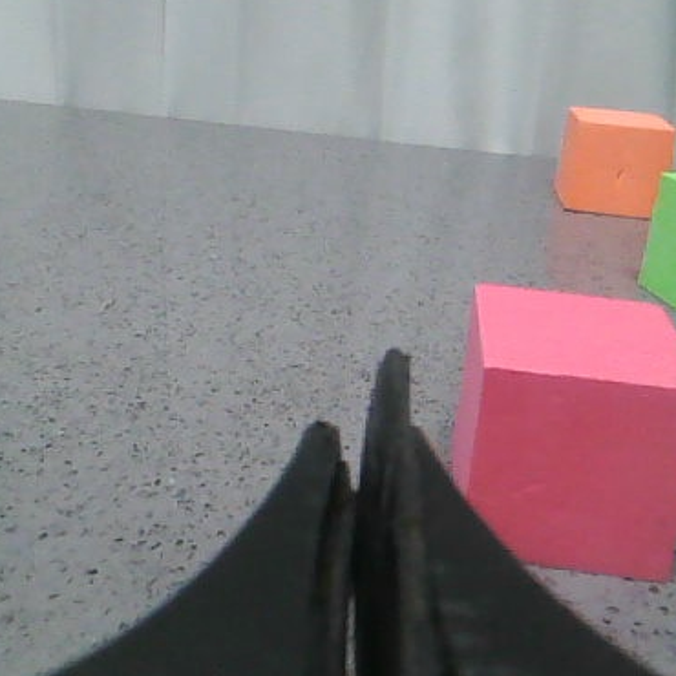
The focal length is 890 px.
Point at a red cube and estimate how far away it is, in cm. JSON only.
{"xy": [578, 428], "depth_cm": 24.0}
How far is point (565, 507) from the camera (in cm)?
24.9
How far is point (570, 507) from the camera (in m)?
0.25
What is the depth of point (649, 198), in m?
0.60
